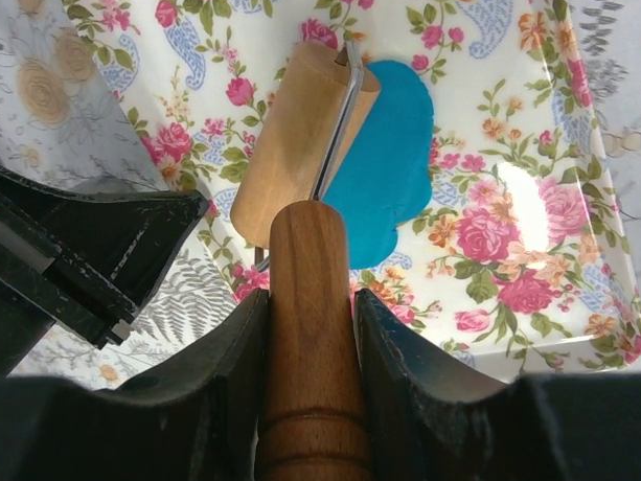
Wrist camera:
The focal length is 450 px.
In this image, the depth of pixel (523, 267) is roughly 0.23 m.
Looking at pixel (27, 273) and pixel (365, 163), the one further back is pixel (365, 163).
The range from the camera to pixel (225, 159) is 0.26 m.
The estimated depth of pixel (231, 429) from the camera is 0.08 m.
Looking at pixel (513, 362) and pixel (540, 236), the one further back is pixel (513, 362).
